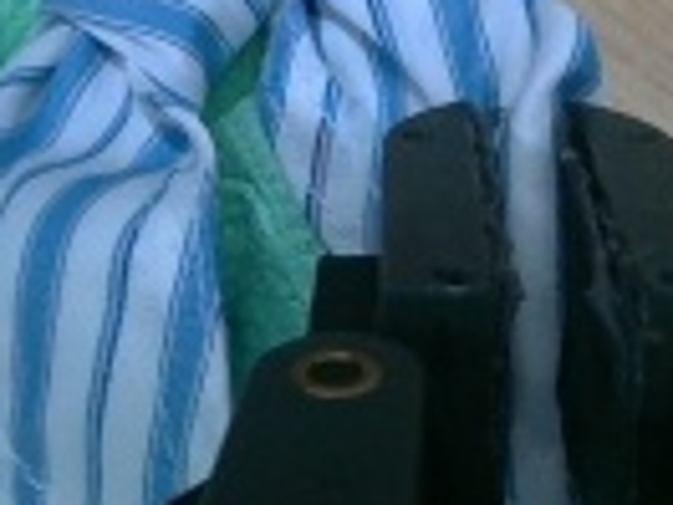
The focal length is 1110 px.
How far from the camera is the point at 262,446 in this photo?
2.49 inches

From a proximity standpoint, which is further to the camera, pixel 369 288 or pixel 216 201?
pixel 216 201

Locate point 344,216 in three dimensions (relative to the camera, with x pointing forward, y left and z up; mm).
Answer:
(99, -1, 3)

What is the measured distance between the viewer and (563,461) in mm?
90

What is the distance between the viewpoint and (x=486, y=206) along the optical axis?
0.080 metres

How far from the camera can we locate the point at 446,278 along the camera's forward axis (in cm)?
7.3

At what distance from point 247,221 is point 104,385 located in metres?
0.021

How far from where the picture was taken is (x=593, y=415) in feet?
0.260

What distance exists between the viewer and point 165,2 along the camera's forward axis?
0.107 meters

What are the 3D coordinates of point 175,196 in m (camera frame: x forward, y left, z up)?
(0.099, 0.014, 0.005)

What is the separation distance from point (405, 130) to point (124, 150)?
0.029 meters

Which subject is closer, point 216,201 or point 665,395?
point 665,395

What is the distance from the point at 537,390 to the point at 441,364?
0.80 inches

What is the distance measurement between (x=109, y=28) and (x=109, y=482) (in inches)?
1.80

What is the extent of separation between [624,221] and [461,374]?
0.016 m

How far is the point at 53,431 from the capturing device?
97mm

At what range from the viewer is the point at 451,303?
0.071 meters

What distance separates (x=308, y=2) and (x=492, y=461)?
0.160 ft

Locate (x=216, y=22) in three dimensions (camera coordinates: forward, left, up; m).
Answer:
(0.102, 0.011, 0.021)

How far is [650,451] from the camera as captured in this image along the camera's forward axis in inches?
2.83
